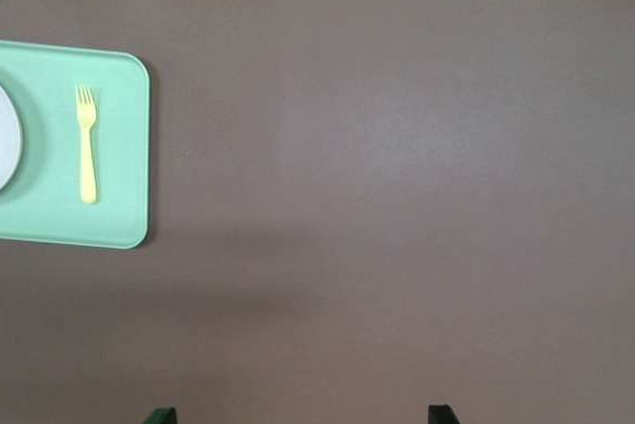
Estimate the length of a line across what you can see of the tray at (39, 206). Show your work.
Physical size ≈ 26.9 cm
Opposite edges: (60, 243), (63, 48)
Apparent size = √((63 - 60)² + (243 - 48)²) = 195 px
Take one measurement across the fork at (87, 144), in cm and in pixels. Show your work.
Physical size ≈ 15.9 cm
Opposite edges: (85, 86), (90, 202)
Apparent size = √((90 - 85)² + (202 - 86)²) = 116 px
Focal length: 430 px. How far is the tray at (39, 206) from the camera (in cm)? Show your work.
Depth = focal length × physical size / apparent size = 430 × 26.9 / 195 = 59.3 cm
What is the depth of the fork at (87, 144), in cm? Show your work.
Depth = focal length × physical size / apparent size = 430 × 15.9 / 116 = 58.9 cm
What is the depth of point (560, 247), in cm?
61.4
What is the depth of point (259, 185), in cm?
60.2
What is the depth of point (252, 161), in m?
0.596
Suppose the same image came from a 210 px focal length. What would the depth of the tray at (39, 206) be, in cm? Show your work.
Depth = focal length × physical size / apparent size = 210 × 26.9 / 195 = 29.0 cm
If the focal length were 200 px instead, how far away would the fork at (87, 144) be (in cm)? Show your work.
Depth = focal length × physical size / apparent size = 200 × 15.9 / 116 = 27.4 cm
